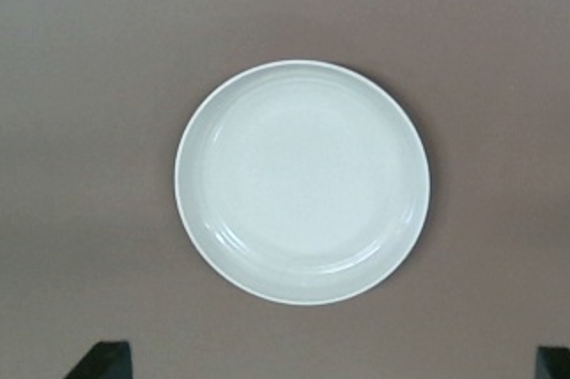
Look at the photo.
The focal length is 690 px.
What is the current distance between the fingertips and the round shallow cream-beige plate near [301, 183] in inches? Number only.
15.4

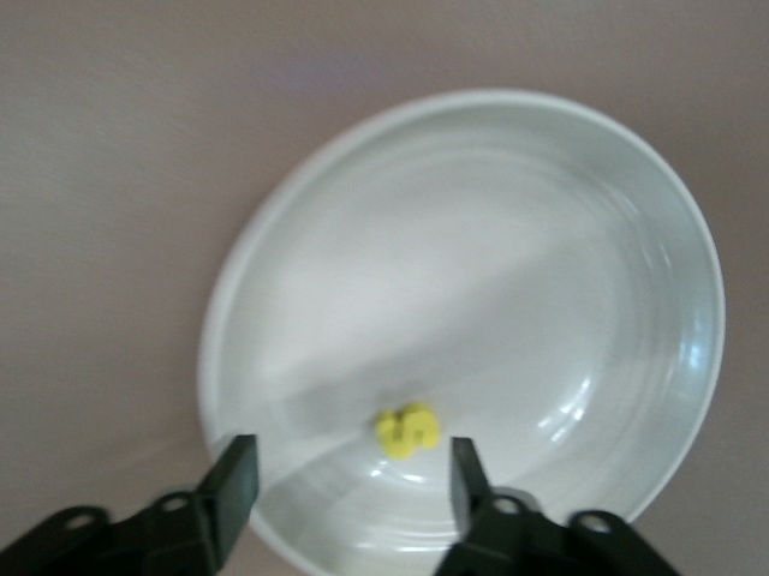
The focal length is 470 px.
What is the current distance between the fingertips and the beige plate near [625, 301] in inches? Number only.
4.9

